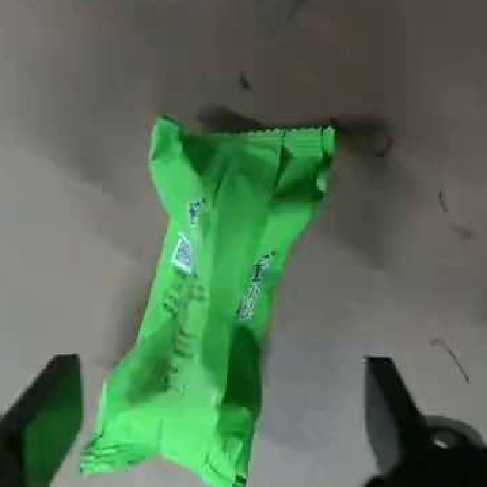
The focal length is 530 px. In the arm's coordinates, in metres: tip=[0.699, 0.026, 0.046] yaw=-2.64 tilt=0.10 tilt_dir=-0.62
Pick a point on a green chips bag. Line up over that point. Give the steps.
Green chips bag: at (240, 193)
Spot straight below the gripper: (226, 365)
Gap right in the image ≈ 0.005 m
Gap up in the image ≈ 0.051 m
Image right, in the arm's axes = (cos(yaw), sin(yaw)) = (cos(-2.64), sin(-2.64)) = (-0.877, -0.481)
Image up, in the arm's axes = (-sin(yaw), cos(yaw)) = (0.481, -0.877)
Move = gap right × image right + gap up × image up = 0.005 × (-0.877, -0.481) + 0.051 × (0.481, -0.877) = (0.020, -0.047) m
Goal = tip + move = (0.699, 0.026) + (0.020, -0.047) = (0.719, -0.021) m
Length of the move = √(0.020² + (-0.047)²) = 0.051 m
Lined up to begin with (within 0.02 m)? 0.051 ≥ 0.02, so no
